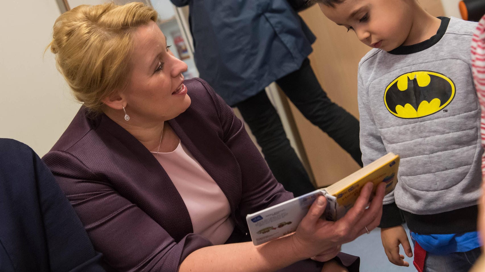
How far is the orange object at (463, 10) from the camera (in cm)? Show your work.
Edges: (460, 0), (465, 20)
Actual size: about 6.2 cm
Apparent size = sqrt((465 - 460)^2 + (20 - 0)^2) = 21 px
Focal length: about 400 px
Distance from the camera = focal length * actual size / apparent size = 400 * 6.2 / 21 = 118.1 cm
